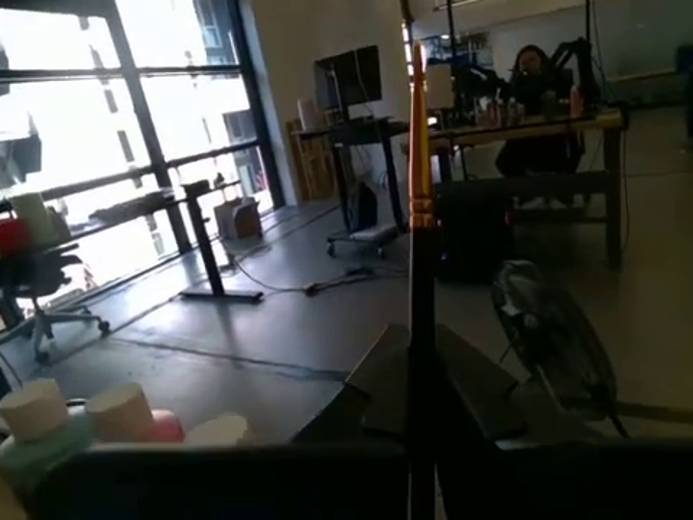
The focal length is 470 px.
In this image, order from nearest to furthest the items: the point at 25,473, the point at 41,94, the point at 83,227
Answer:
the point at 25,473 → the point at 83,227 → the point at 41,94

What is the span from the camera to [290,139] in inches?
212.34

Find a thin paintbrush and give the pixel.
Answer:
(415, 217)

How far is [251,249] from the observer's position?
4.294m

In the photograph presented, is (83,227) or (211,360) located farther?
(211,360)

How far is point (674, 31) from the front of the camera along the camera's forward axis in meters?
4.619

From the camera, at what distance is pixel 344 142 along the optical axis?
10.766 feet

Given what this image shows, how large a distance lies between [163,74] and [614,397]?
14.840ft

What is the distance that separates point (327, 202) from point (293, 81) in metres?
1.388

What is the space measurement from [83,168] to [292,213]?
2.089 meters

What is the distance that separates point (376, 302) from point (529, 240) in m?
1.265

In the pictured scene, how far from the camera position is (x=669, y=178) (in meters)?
4.090

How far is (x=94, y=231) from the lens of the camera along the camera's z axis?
7.293ft

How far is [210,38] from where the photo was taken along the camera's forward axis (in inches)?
191.55

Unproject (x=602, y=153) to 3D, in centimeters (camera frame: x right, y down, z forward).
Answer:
(155.6, -64.4, 272.3)

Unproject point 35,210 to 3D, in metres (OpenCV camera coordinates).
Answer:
(-1.306, -0.210, 2.040)

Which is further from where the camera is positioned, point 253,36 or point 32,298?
point 253,36

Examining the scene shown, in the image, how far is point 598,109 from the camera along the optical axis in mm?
2584
